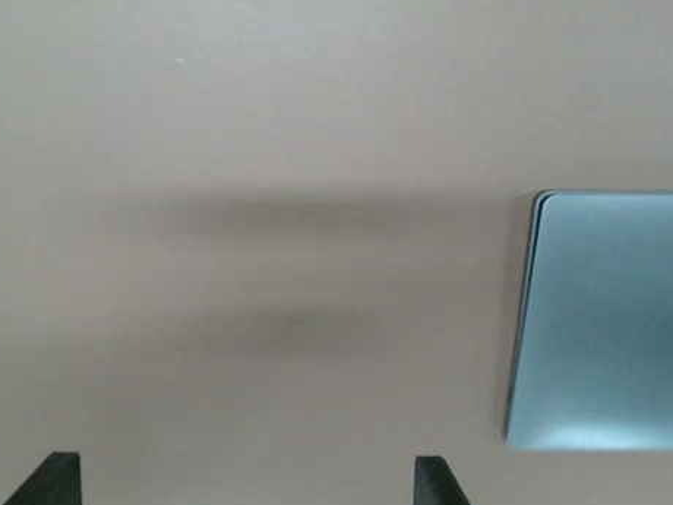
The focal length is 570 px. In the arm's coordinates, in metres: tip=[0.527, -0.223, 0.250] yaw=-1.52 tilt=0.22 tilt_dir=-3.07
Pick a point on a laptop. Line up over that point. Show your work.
Laptop: pixel (629, 362)
Going straight down, the gripper lands at: (268, 231)
Gap right in the picture ≈ 0.276 m
Gap up in the picture ≈ -0.109 m
Picture right, in the arm's axes = (cos(yaw), sin(yaw)) = (cos(-1.52), sin(-1.52)) = (0.051, -0.999)
Picture up, in the arm's axes = (-sin(yaw), cos(yaw)) = (0.999, 0.051)
Move = gap right × picture right + gap up × picture up = 0.276 × (0.051, -0.999) + (-0.109) × (0.999, 0.051) = (-0.095, -0.281) m
New position = tip + move = (0.527, -0.223) + (-0.095, -0.281) = (0.432, -0.504) m
Distance to move = √((-0.095)² + (-0.281)²) = 0.297 m
Lined up before the move (within 0.02 m)? 0.297 ≥ 0.02, so no
